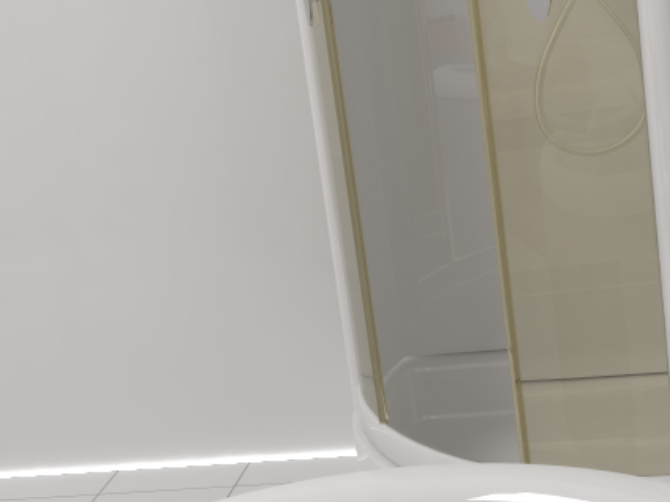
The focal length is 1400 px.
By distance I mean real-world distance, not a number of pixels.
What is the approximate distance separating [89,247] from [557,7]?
1.58 m

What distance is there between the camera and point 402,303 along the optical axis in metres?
3.21

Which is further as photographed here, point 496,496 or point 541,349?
point 541,349

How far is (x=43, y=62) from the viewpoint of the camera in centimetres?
326

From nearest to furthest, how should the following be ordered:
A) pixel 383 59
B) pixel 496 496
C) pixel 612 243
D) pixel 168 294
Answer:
pixel 496 496
pixel 612 243
pixel 383 59
pixel 168 294

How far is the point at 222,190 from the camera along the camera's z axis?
325 centimetres

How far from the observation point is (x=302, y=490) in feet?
5.15

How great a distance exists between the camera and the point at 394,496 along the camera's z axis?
1.54m

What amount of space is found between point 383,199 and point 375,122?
176 millimetres

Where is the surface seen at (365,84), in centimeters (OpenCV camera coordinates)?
(7, -37, 308)

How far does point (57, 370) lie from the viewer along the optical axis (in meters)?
3.46

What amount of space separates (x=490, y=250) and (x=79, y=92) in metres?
1.01

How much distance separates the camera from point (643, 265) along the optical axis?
2.19 metres

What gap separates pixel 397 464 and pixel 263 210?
82cm

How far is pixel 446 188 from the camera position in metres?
3.12

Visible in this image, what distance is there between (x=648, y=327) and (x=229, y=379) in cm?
140

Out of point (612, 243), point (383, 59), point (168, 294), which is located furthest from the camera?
point (168, 294)

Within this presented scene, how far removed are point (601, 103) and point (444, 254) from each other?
3.51 ft

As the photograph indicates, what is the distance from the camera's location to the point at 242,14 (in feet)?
10.3

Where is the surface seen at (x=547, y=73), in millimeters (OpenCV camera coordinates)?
(329, -275, 2146)

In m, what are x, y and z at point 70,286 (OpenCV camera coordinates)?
(-0.63, 0.08, 3.39)

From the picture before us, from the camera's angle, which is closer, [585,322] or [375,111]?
[585,322]
